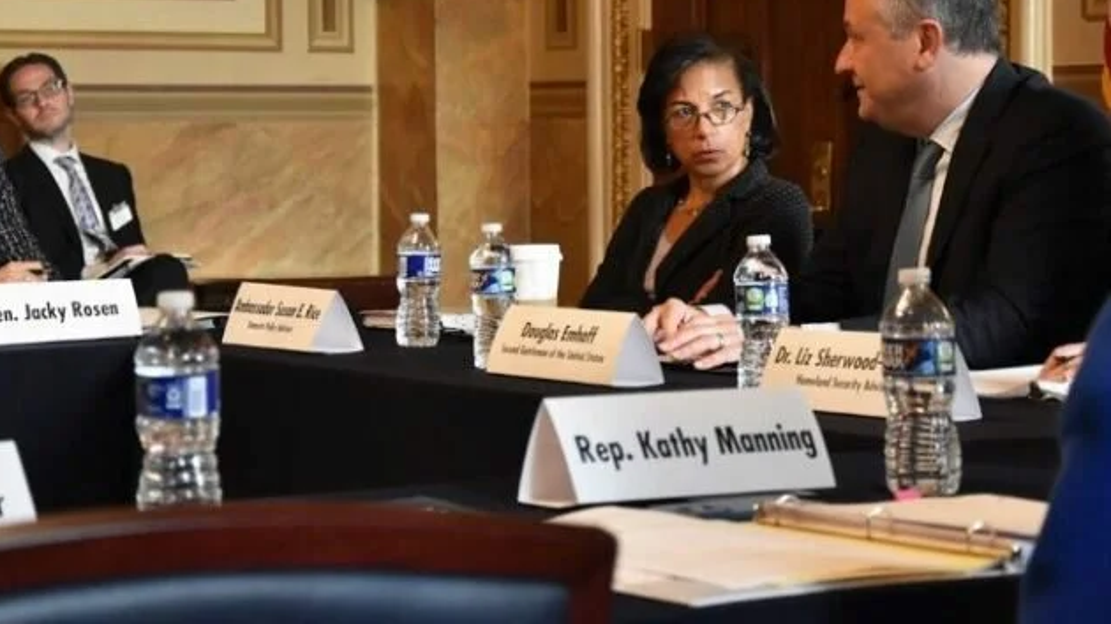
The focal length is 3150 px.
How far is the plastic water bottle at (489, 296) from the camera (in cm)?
497.9
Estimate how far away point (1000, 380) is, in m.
4.00
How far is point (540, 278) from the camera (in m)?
5.42
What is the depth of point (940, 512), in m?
2.62
